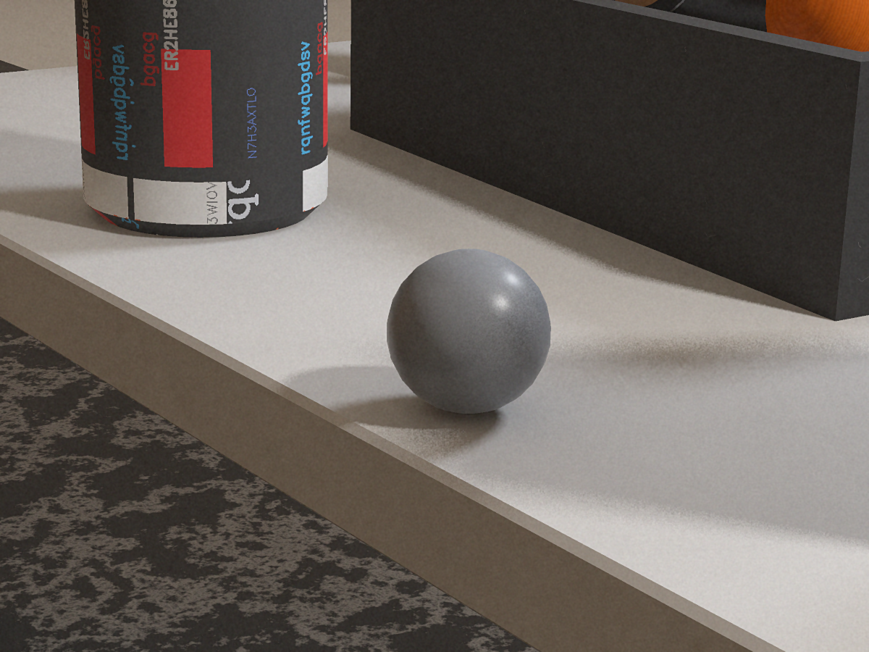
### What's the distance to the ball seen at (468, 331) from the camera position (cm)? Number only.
39.2

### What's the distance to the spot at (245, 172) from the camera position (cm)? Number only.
55.5

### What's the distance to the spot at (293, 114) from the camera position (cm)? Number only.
56.1

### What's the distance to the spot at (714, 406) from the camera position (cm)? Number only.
42.3

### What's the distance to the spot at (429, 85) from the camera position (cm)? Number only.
67.2

